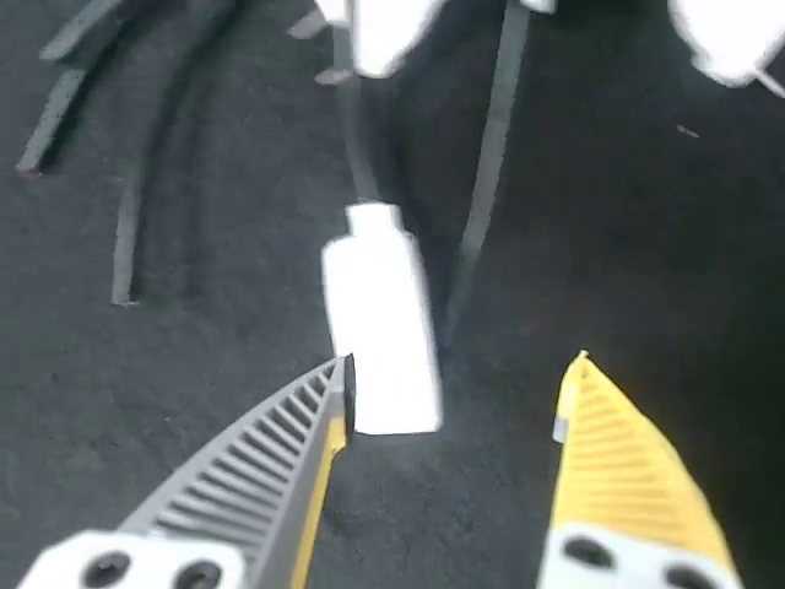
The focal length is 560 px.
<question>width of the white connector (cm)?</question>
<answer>2.4 centimetres.</answer>
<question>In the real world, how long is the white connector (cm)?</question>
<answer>5.7 centimetres.</answer>
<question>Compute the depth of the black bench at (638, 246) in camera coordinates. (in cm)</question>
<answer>15.2 centimetres.</answer>
